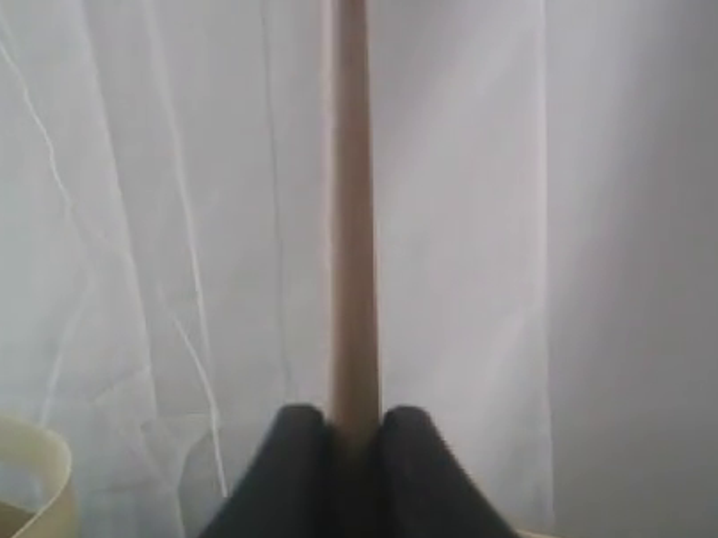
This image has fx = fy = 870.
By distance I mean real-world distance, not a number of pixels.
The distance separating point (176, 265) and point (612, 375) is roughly 0.27 m.
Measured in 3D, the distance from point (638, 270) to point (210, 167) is 0.25 m.
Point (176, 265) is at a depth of 0.55 m.
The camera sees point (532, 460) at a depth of 0.50 m.
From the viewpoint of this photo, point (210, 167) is 0.51 m away.
